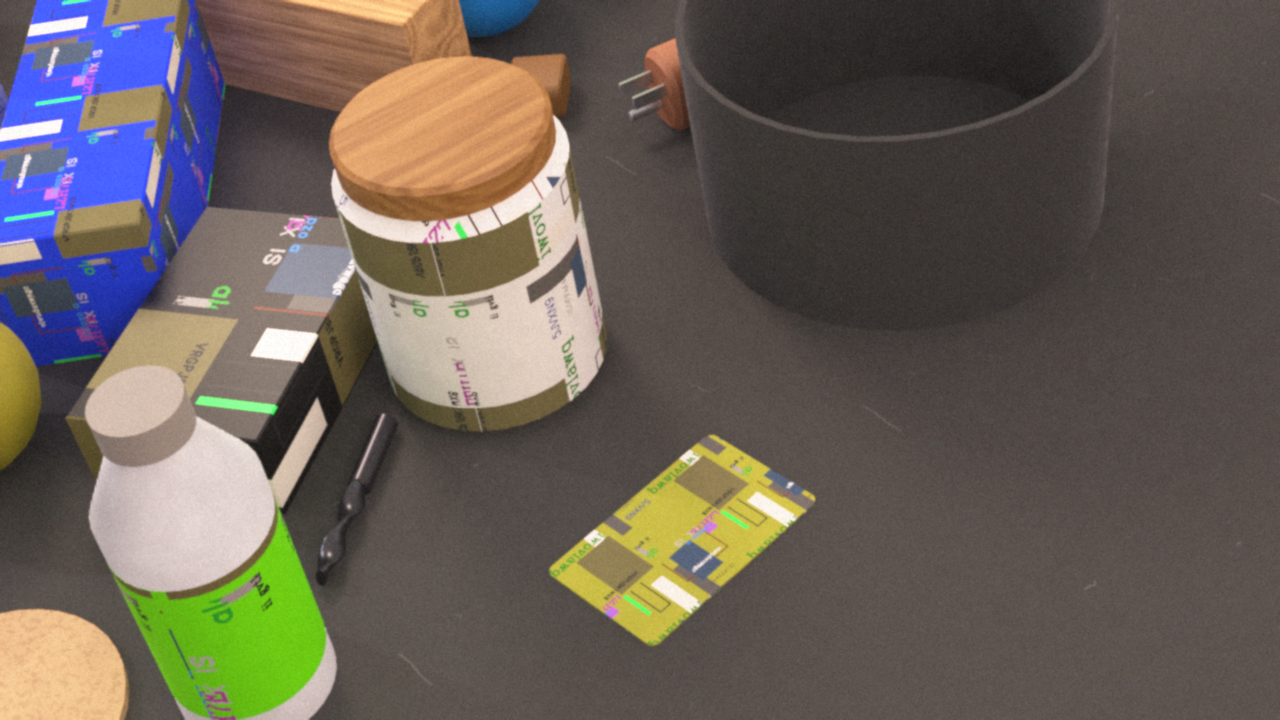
[INFO] camera-nearest of the card at 681,539 and the spot at pixel 164,571: spot at pixel 164,571
[INFO] camera-nearest of the box at 253,336 and the spot at pixel 1274,23: box at 253,336
[INFO] the spot at pixel 74,133 depth (from camera) (centimeters): 81.2
[INFO] farther of the spot at pixel 1209,207 and the spot at pixel 270,702: spot at pixel 1209,207
[INFO] the jar at 469,242 depth from viewpoint (centimeters): 67.5
[INFO] point-to-point distance the jar at 469,242–the box at 253,336 (centimeters): 11.6
